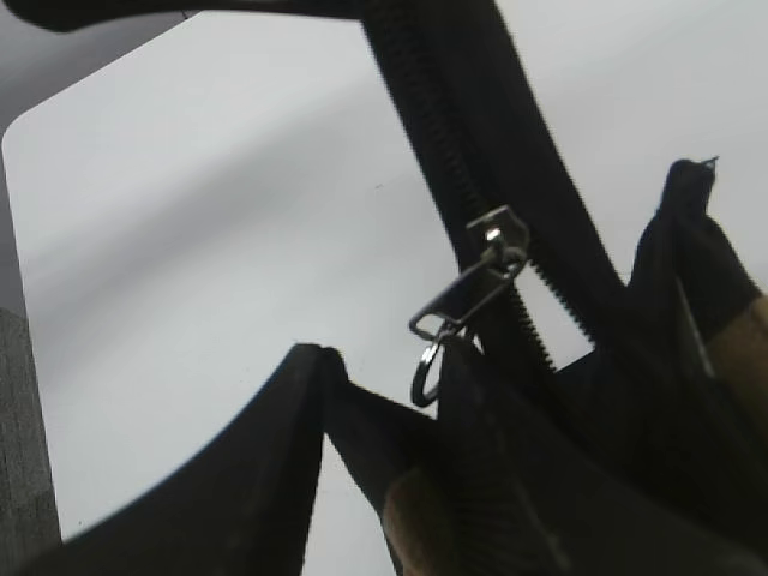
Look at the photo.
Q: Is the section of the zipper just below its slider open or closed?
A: The section just below the slider is open.
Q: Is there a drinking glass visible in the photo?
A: No, there is no drinking glass visible in the photo.
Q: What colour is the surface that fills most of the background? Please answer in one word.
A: White
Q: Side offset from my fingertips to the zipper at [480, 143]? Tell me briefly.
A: 18 millimetres to the right, roughly.
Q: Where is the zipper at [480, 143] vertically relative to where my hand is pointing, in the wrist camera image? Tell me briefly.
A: Moving 50 millimetres up aligns it.
